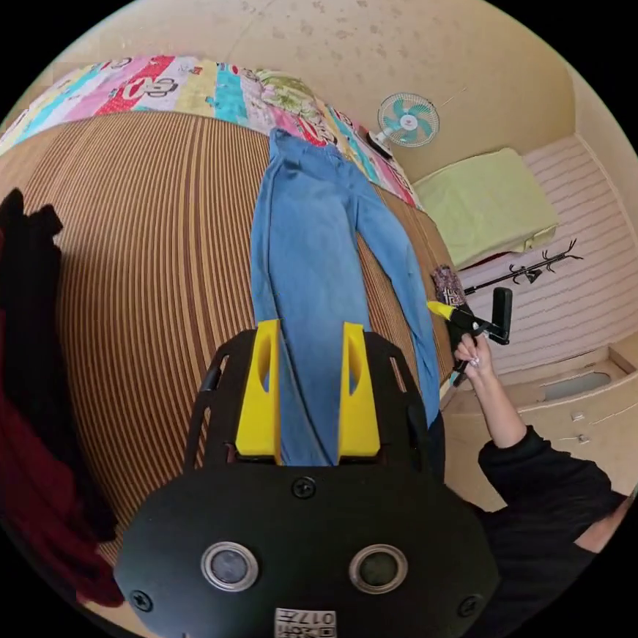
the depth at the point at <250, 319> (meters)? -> 0.255 m
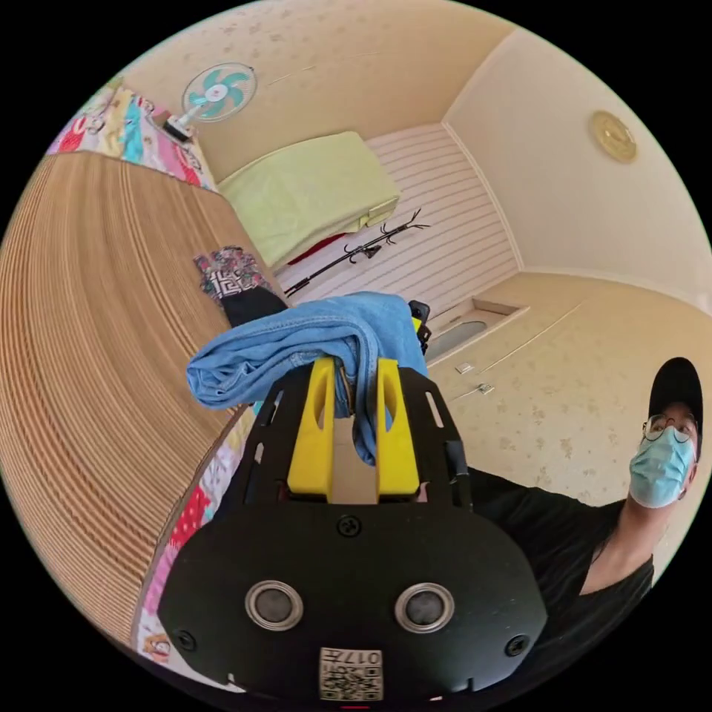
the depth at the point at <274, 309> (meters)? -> 0.639 m
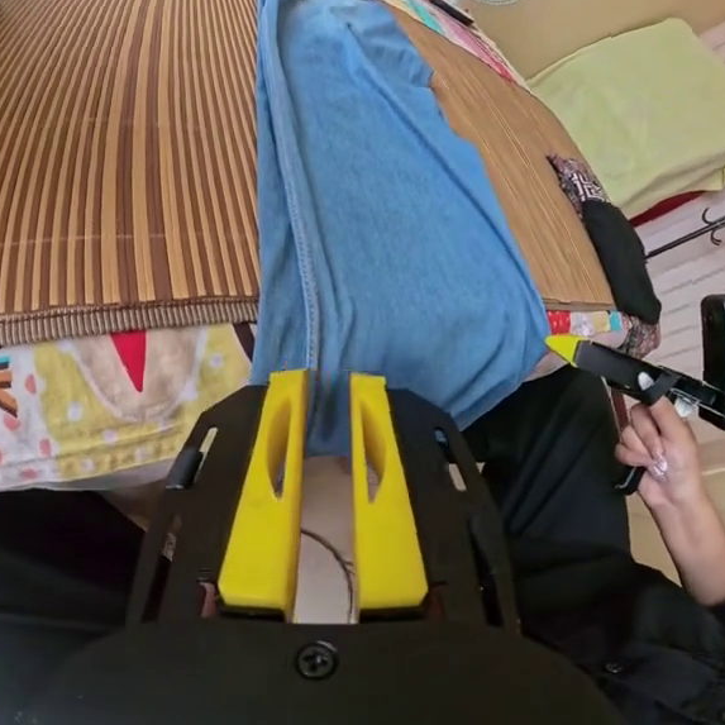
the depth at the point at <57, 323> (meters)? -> 0.152 m
